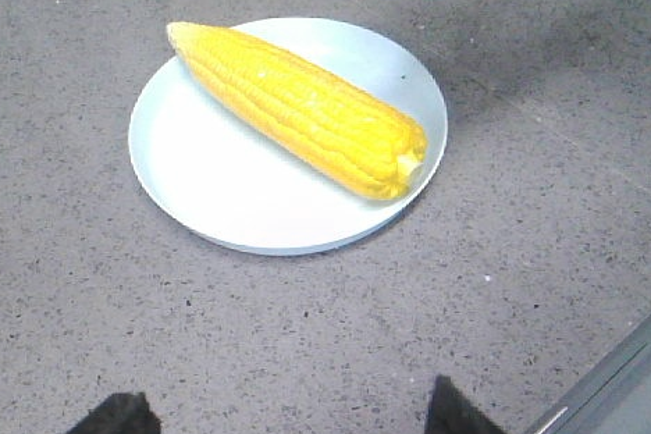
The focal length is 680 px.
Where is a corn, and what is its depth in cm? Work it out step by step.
Position in the image: (296, 107)
Endpoints: (270, 139), (312, 65)
Size in the image = √((312 - 270)² + (139 - 65)²) = 85 px
True size ≈ 4.6 cm
Distance from the camera = focal length · true size / size in the image = 680 · 4.6 / 85 = 36.8 cm
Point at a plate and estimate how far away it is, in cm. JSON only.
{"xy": [212, 164], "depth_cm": 39.9}
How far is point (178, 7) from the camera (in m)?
0.49
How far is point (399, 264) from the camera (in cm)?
36.0
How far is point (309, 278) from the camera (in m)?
0.36
